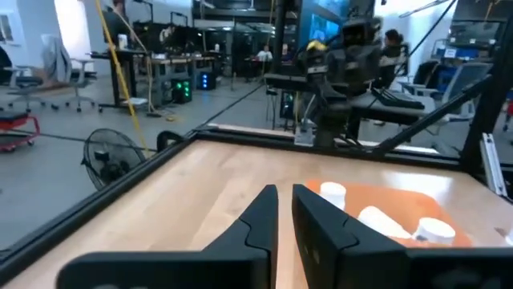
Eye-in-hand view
The round white cap at column 435, row 231 — how far ahead of the fingertips along the approach axis, in metres?
0.146
For the next grasp on the round white cap at column 435, row 231, shift left or shift right?
right
To center the gripper's aim on the round white cap at column 435, row 231, which vertical direction in the camera picture?
down
